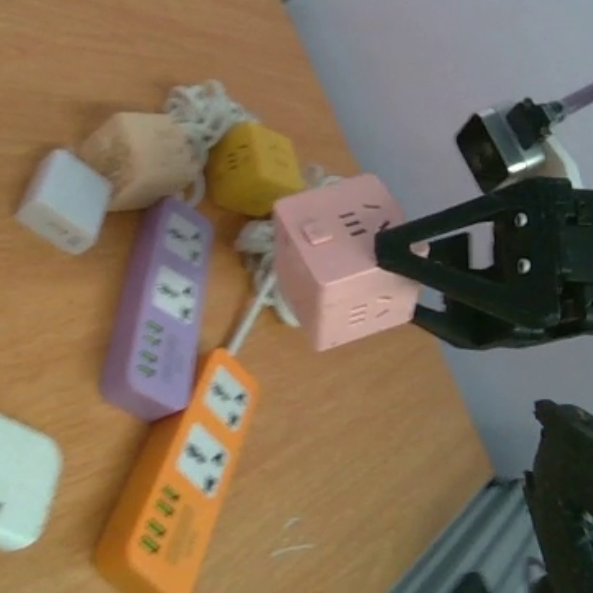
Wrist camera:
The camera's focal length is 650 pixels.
Prompt: Which way should the white cube socket located at (68, 194) slide to get closer to the centre of the photo, left or right?
Response: Right

Prompt: Suppose the white cube socket located at (68, 194) gets nudged to the left in the picture; would it end up more centred?
Response: No

